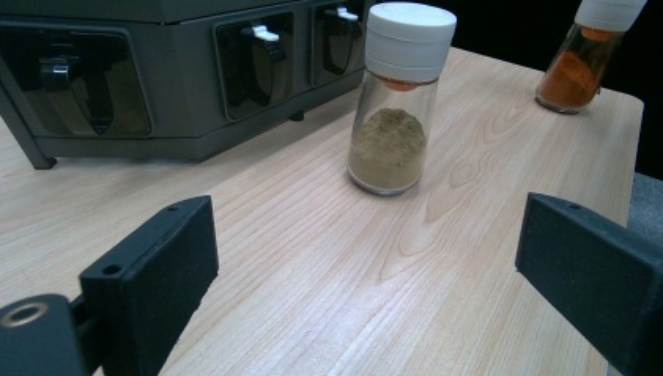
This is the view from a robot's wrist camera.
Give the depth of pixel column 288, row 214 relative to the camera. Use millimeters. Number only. 269
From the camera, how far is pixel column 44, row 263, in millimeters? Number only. 213
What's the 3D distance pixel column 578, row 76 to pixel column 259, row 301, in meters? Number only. 0.474
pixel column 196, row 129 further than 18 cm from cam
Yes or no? Yes.
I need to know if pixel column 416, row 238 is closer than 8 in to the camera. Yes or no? No.
